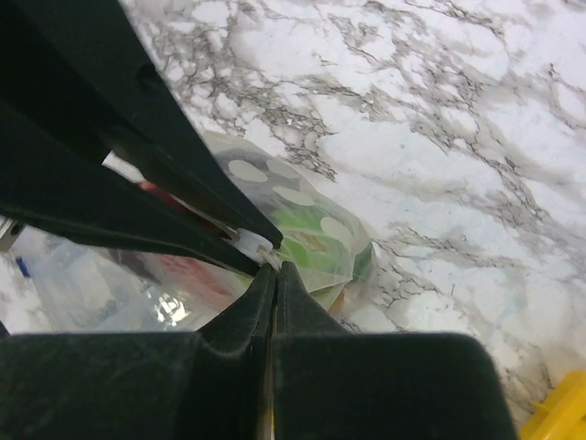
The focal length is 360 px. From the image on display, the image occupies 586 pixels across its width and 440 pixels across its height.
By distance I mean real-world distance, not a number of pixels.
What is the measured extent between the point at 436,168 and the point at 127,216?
34.2 cm

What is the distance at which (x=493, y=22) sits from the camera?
40.6 centimetres

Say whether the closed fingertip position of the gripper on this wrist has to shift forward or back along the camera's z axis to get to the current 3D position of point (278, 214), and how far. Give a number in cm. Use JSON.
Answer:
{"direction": "forward", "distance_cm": 5.4}

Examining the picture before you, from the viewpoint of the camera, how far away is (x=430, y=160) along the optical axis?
37.8 centimetres

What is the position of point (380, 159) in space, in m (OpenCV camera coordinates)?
(0.092, -0.068, 0.388)

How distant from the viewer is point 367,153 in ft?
1.28

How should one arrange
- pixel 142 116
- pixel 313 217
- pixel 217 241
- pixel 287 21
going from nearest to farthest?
pixel 142 116 < pixel 217 241 < pixel 313 217 < pixel 287 21

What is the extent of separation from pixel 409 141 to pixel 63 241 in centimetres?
40.5

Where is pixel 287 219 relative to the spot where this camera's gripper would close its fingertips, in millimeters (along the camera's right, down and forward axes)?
(2, -21, 55)

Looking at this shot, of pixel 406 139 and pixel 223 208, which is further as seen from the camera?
pixel 406 139

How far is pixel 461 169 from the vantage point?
0.37m

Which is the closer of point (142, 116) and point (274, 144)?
point (142, 116)

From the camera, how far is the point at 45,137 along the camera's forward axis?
7.7cm

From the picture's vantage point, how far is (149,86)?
0.10 metres

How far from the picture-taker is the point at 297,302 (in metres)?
0.10

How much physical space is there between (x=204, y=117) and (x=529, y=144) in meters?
0.36

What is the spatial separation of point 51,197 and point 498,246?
0.37 metres

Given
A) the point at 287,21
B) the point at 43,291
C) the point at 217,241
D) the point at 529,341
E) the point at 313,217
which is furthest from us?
the point at 287,21

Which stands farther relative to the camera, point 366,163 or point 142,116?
point 366,163

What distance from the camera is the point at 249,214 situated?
0.437 feet

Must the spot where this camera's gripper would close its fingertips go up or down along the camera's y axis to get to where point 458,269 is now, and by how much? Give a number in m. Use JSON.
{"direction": "down", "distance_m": 0.026}

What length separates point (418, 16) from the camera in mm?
423

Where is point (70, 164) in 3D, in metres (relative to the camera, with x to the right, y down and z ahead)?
(-0.053, -0.013, 0.083)

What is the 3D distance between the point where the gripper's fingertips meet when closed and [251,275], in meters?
0.01

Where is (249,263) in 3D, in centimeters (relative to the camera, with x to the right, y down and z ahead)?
(-1.8, 1.6, 14.1)

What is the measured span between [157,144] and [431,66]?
39.2 centimetres

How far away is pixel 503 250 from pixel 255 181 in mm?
264
